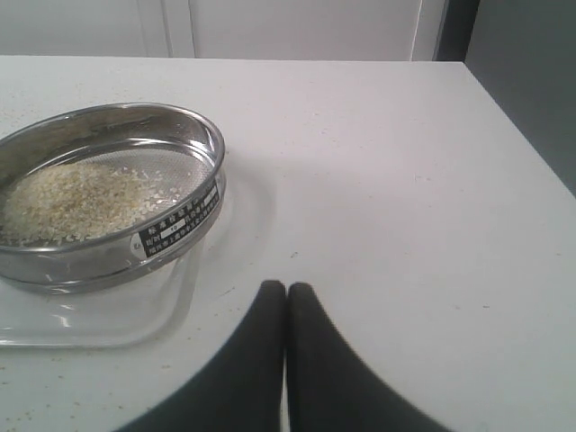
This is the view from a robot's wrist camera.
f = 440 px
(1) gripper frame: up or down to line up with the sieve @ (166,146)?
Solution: down
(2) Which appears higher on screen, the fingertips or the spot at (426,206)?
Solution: the spot at (426,206)
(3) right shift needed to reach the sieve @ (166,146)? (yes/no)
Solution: no
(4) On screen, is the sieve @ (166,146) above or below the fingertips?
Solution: above
